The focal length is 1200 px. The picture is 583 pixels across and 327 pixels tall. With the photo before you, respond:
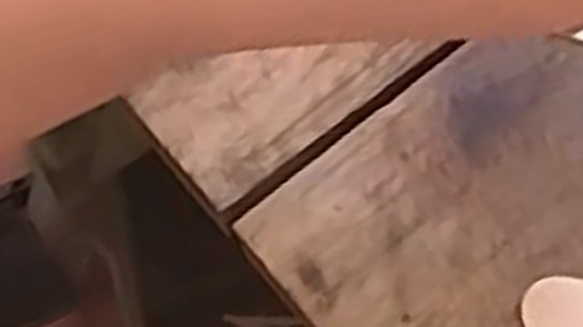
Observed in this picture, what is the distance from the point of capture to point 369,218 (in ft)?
1.18

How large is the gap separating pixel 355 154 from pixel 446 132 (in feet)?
0.10

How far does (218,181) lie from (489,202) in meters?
0.08

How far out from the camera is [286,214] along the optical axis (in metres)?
0.36

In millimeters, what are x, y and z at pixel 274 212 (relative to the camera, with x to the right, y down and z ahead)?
(-5, 15, 365)

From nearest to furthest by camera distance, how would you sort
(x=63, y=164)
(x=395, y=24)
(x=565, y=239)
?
(x=395, y=24) → (x=565, y=239) → (x=63, y=164)

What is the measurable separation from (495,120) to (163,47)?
15.4 centimetres

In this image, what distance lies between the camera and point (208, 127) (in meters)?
0.38

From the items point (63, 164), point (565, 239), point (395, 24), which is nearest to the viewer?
point (395, 24)

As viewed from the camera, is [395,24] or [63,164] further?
[63,164]

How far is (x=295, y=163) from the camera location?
37.2cm

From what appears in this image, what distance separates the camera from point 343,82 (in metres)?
0.38

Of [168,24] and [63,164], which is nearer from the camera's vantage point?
[168,24]

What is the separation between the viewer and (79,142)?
19.19 inches

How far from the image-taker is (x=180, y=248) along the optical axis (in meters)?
0.77

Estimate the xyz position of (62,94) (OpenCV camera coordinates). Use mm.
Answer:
(-46, -14, 247)

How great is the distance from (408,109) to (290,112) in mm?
37

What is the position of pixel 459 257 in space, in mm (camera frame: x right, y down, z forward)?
(50, 28, 353)

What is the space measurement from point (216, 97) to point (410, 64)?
0.06 metres

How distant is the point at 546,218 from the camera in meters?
0.36

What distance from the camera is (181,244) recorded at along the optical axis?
0.78 m

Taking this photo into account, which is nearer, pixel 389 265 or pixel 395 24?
pixel 395 24

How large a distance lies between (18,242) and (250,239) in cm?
10.0
